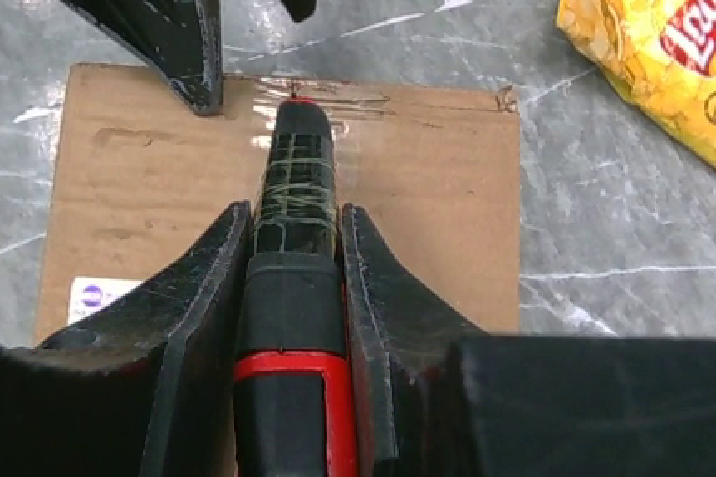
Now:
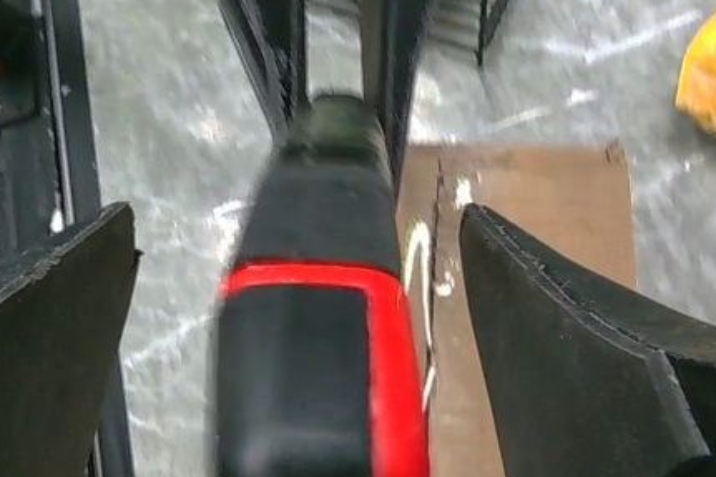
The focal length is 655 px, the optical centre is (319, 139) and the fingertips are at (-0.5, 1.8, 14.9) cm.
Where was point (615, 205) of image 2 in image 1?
[503, 162]
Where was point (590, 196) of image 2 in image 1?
[476, 152]
